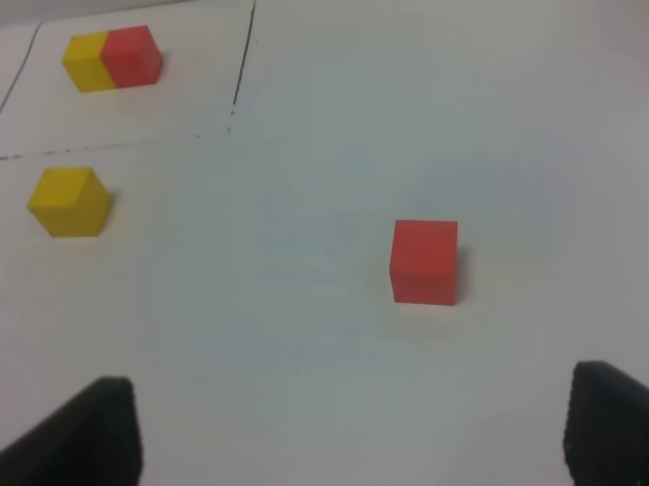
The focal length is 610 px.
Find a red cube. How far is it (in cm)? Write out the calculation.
Pixel: (424, 261)
Endpoints: (423, 220), (423, 304)
Size in the image = 304 - 220 = 84 px
True size: about 5.4 cm
Depth = focal length * true size / size in the image = 610 * 5.4 / 84 = 39.2 cm
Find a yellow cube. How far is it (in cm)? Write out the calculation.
Pixel: (69, 200)
Endpoints: (68, 167), (70, 236)
Size in the image = sqrt((70 - 68)^2 + (236 - 167)^2) = 69 px
True size: about 5.4 cm
Depth = focal length * true size / size in the image = 610 * 5.4 / 69 = 47.7 cm
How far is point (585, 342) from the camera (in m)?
0.356
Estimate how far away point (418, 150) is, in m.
0.479
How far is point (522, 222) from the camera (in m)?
0.417
